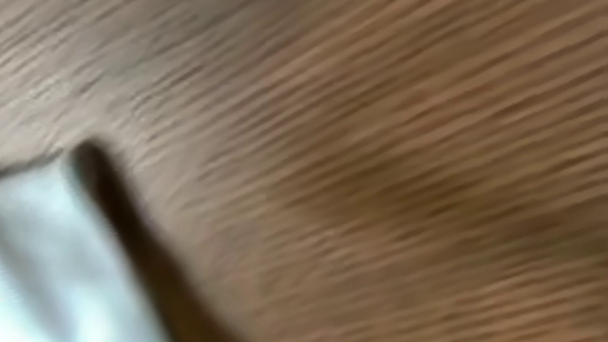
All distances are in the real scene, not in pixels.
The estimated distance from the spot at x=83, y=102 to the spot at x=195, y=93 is 24 millimetres.
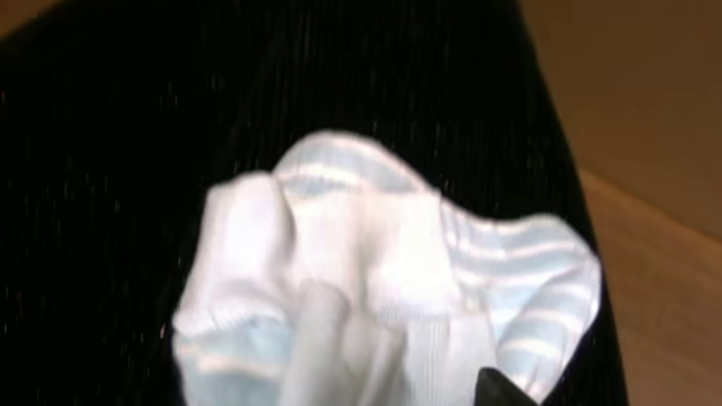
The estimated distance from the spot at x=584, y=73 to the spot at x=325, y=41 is 182 millimetres.
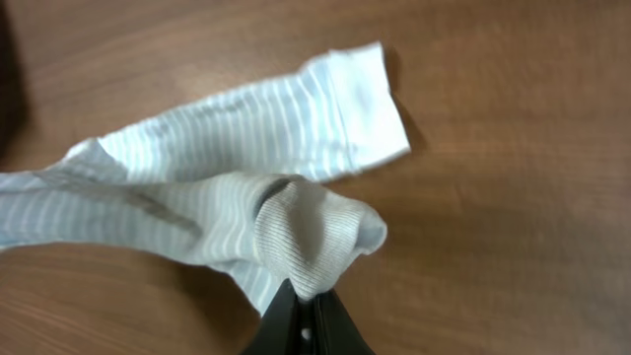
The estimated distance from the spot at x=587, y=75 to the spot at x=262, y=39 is 193 millimetres.
